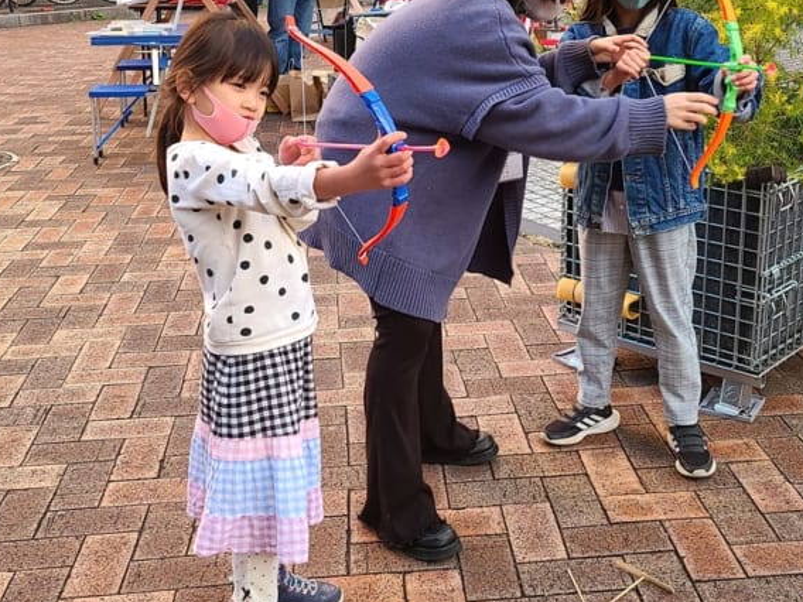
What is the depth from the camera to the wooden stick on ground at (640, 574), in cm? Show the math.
Edge pixels: (614, 561), (672, 593)
True size across the view ≈ 17.0 cm
Size in pixels = √((672 − 614)² + (593 − 561)²) = 66 px
Focal length ≈ 1050 px
Depth = focal length × true size ÷ size in pixels = 1050 × 17.0 ÷ 66 = 270.5 cm
